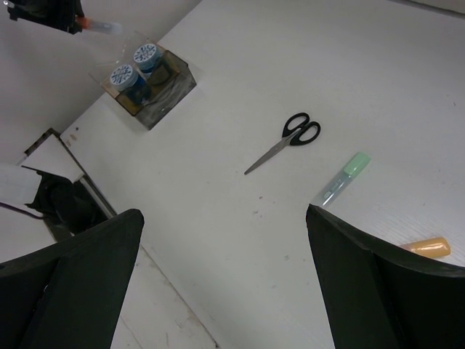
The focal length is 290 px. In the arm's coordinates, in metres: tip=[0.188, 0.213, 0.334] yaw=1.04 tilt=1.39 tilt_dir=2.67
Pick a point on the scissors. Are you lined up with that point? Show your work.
Scissors: pixel (291, 134)
Going straight down, the gripper lands at: (295, 291)
Offset right in the image ≈ 0.024 m
Offset up in the image ≈ 0.261 m
Image right, in the arm's axes = (cos(yaw), sin(yaw)) = (cos(1.04), sin(1.04)) = (0.506, 0.862)
Image up, in the arm's axes = (-sin(yaw), cos(yaw)) = (-0.862, 0.506)
Move = offset right × image right + offset up × image up = 0.024 × (0.506, 0.862) + 0.261 × (-0.862, 0.506) = (-0.213, 0.153) m
Target = tip + move = (0.188, 0.213) + (-0.213, 0.153) = (-0.025, 0.366) m
Distance to move = √((-0.213)² + 0.153²) = 0.262 m
Lined up (within 0.02 m)? 0.262 ≥ 0.02, so no
